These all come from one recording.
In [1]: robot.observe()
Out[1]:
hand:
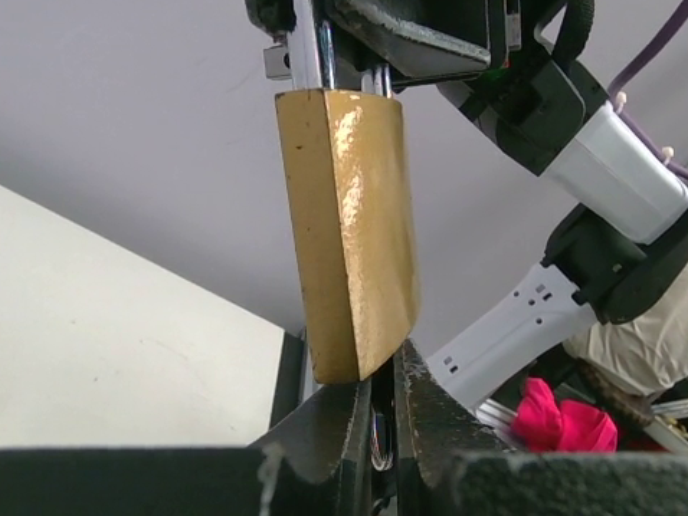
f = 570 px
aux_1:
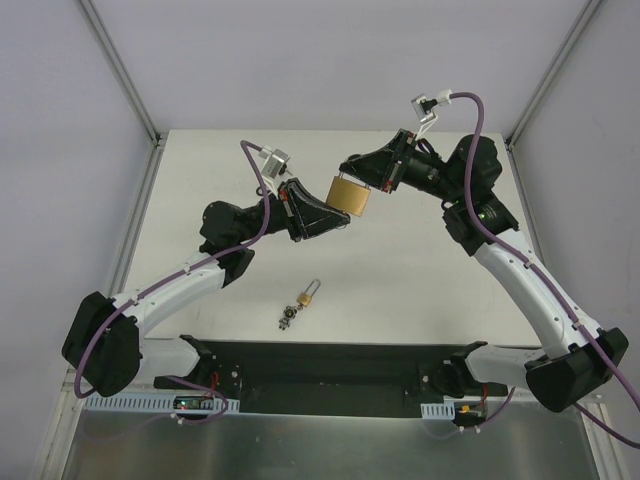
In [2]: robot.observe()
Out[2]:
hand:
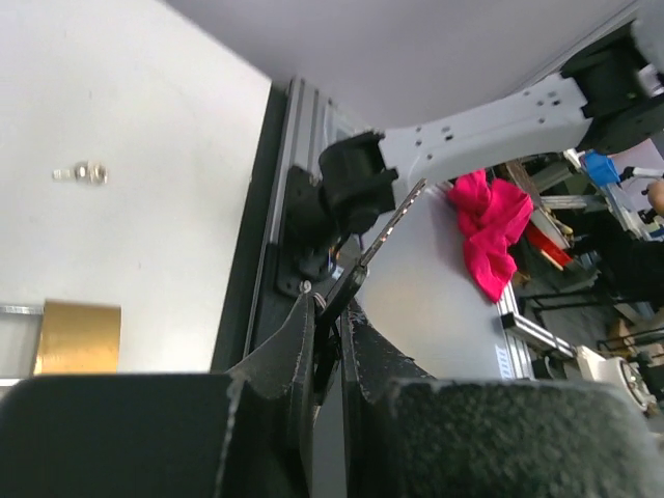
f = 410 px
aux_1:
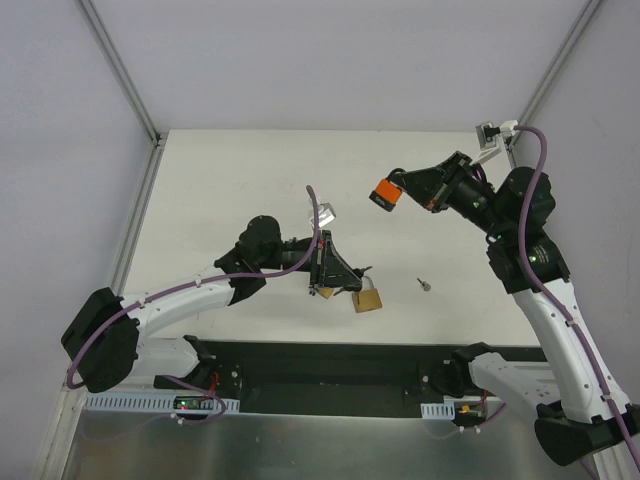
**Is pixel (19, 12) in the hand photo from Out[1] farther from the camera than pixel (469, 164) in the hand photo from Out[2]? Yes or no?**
Yes

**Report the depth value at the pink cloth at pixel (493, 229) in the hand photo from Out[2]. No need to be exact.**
~774 mm

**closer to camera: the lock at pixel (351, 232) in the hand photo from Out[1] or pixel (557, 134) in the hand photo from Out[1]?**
The lock at pixel (351, 232) in the hand photo from Out[1]

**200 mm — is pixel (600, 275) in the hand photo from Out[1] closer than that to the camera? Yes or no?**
No

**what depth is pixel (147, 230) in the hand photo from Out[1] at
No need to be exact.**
~772 mm

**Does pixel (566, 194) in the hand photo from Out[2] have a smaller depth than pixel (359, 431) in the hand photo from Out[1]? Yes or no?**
No

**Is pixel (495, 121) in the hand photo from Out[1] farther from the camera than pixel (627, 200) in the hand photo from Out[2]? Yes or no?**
No

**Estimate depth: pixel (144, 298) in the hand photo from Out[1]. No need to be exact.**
~676 mm

